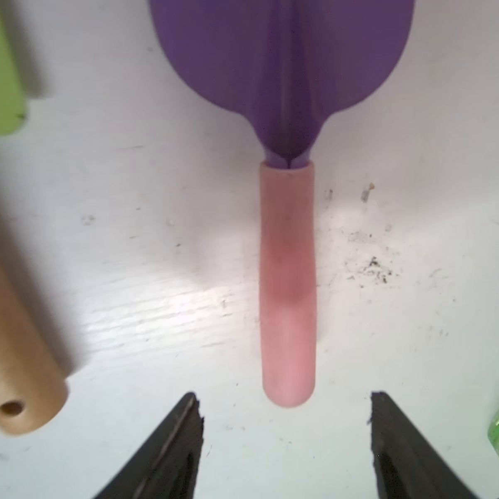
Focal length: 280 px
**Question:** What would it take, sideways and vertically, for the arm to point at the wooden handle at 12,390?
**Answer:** Adjust 94 mm to the left and 4 mm up.

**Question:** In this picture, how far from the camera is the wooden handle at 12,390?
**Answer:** 96 mm.

